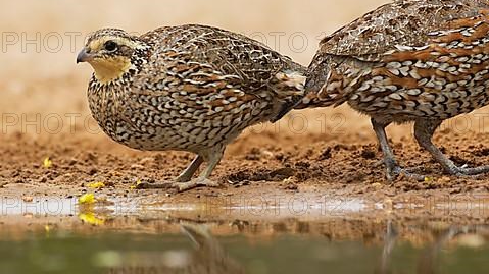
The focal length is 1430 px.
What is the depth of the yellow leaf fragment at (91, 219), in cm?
1100.8
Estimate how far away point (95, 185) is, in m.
12.117
